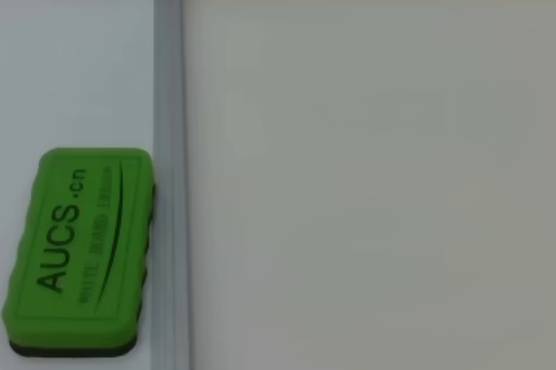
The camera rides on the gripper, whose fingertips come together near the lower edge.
**Tell me whether the green eraser is left or right of the end effector.**
left

**From this vantage point, how far off is the green eraser?**
0.418m

